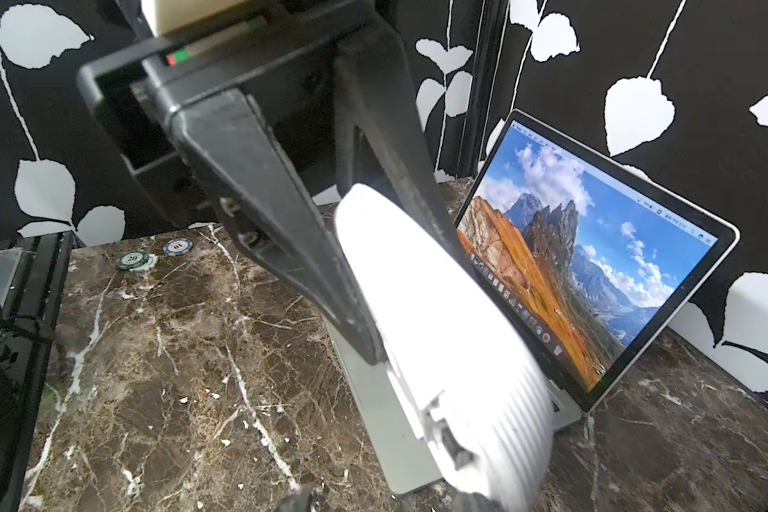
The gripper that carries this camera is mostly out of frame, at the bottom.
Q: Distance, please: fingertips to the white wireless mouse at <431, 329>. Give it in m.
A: 0.04 m
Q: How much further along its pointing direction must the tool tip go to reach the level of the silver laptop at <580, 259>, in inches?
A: 13 in
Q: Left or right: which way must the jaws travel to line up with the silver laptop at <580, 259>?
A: Right
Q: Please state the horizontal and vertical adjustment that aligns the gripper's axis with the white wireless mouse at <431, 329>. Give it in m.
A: Right by 0.01 m, up by 0.04 m
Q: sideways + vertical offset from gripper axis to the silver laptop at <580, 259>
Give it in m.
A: Right by 0.21 m, down by 0.10 m
